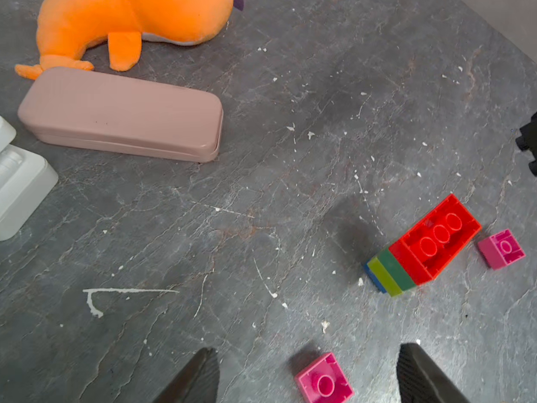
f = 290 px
Query: What's the spacing between the jaw tips and the pink case at (82, 109), in centimetres? Just the number.
Result: 28.4
